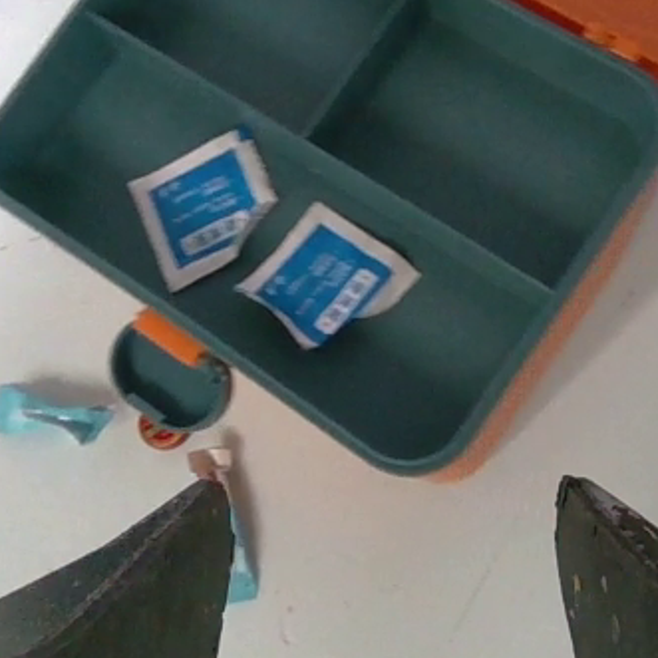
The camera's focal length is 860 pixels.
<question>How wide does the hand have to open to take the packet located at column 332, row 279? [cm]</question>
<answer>about 4.5 centimeters</answer>
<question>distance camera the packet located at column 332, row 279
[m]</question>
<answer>about 0.306 meters</answer>
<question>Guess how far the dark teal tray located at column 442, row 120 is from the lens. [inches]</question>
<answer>about 12.4 inches</answer>
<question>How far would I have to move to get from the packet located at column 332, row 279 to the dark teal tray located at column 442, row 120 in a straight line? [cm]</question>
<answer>about 7.2 centimeters</answer>
